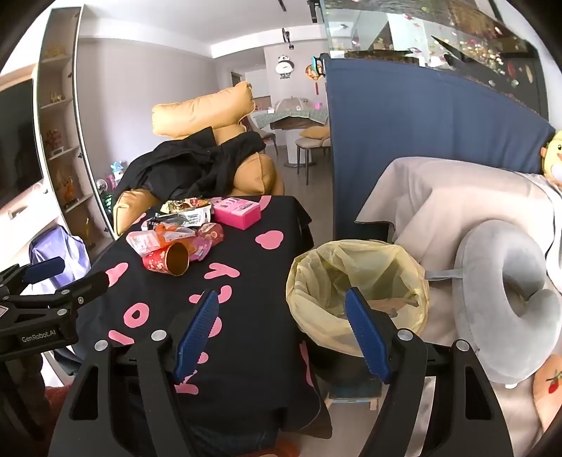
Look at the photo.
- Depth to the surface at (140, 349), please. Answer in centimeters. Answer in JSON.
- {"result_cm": 6.1}
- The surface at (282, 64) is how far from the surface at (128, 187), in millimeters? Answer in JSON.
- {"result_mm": 4238}
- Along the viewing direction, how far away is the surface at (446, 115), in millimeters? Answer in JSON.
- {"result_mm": 391}
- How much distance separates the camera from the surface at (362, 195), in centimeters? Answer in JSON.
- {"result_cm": 57.8}
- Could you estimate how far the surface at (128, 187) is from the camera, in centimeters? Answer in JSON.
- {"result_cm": 76.4}
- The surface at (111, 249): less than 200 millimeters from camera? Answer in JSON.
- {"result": false}
